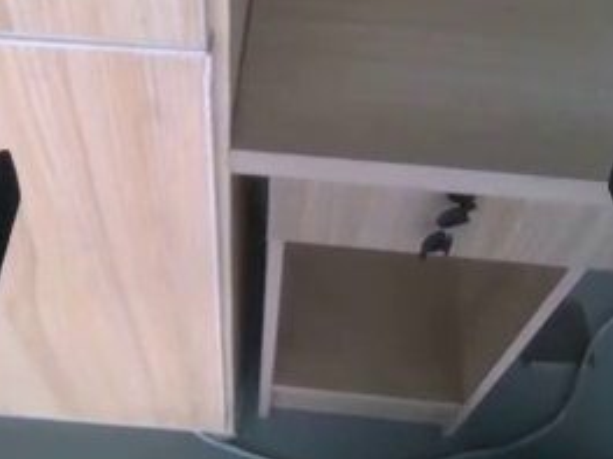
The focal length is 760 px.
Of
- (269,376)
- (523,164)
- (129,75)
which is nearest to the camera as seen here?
(129,75)

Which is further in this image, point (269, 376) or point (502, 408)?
point (502, 408)

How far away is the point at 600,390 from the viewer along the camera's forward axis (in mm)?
1180

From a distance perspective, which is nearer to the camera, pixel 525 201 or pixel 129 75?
pixel 129 75

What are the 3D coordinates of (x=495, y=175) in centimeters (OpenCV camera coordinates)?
(12.1, -3.5, 52.5)

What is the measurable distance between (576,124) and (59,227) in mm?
381

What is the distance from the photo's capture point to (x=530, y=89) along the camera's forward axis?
22.30 inches

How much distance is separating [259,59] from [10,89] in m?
0.186

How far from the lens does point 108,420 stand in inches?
39.14

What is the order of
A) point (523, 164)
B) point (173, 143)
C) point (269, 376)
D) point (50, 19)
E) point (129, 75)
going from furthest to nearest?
point (269, 376), point (523, 164), point (173, 143), point (129, 75), point (50, 19)

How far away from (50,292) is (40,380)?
24.4 centimetres

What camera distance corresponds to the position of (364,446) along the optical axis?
1.112 meters

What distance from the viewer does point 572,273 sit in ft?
2.301

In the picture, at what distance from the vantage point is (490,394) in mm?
1163

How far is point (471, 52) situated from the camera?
581 mm

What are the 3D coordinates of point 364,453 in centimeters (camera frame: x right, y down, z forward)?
(7.5, 31.2, 110.7)

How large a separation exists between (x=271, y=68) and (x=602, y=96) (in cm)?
23.5

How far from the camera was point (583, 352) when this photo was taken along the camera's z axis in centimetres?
120.7

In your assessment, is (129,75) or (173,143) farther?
(173,143)

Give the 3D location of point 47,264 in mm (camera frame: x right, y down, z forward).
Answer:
(-218, 29, 632)

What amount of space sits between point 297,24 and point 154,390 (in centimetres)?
48.5

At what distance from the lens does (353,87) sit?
55.2 centimetres

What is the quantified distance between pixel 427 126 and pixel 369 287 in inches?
23.11
